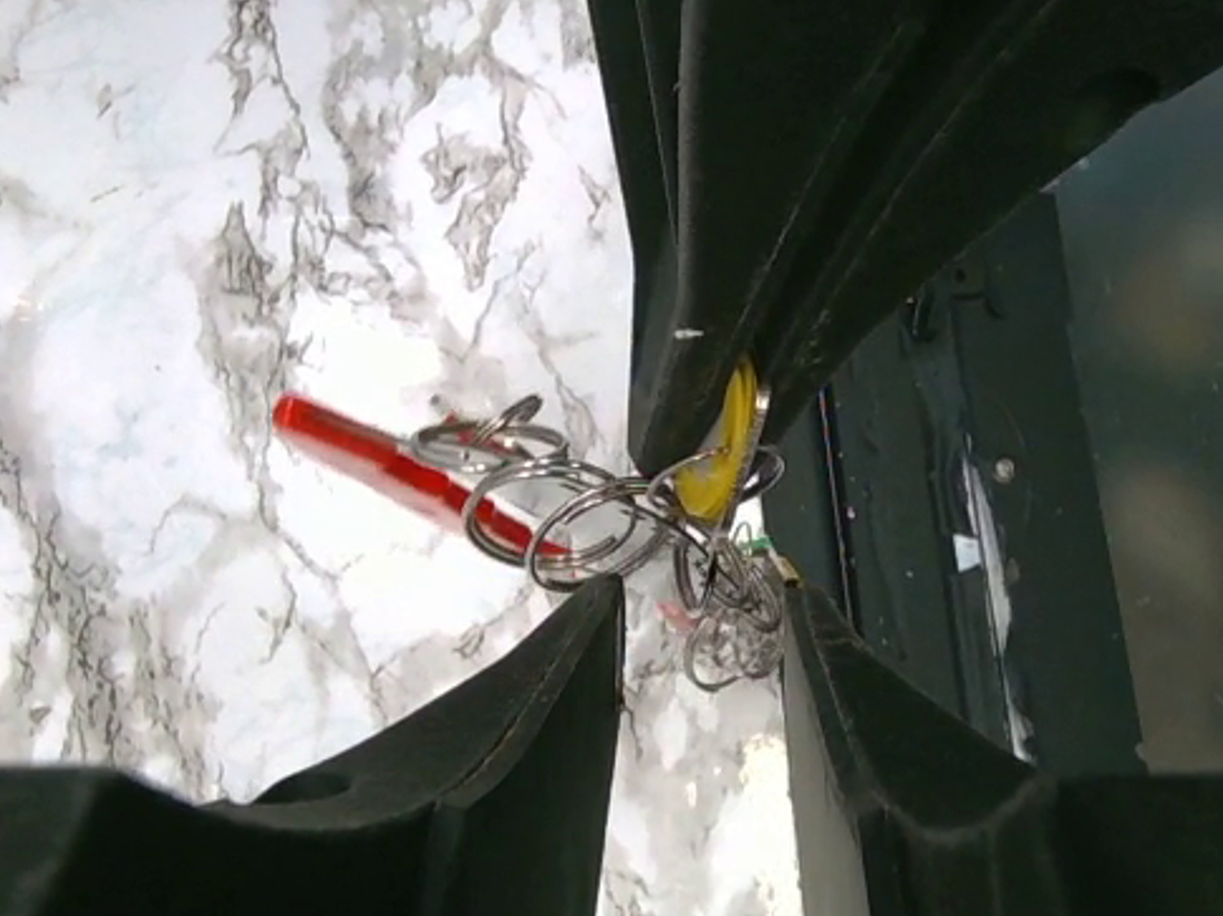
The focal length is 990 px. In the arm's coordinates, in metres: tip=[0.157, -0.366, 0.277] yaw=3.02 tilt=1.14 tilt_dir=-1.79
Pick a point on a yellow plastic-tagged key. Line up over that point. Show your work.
Yellow plastic-tagged key: pixel (704, 485)
Going straight down, the gripper lands at: (599, 685)
Offset right in the picture ≈ -0.003 m
Offset up in the picture ≈ 0.013 m
Picture right, in the arm's axes = (cos(yaw), sin(yaw)) = (cos(3.02), sin(3.02)) = (-0.993, 0.121)
Picture up, in the arm's axes = (-sin(yaw), cos(yaw)) = (-0.121, -0.993)
Move = offset right · picture right + offset up · picture up = -0.003 · (-0.993, 0.121) + 0.013 · (-0.121, -0.993) = (0.001, -0.013) m
New position = tip + move = (0.157, -0.366) + (0.001, -0.013) = (0.158, -0.379) m
Length of the move = √(0.001² + (-0.013)²) = 0.013 m
Lined up already (within 0.02 m)? 0.013 < 0.02, so yes
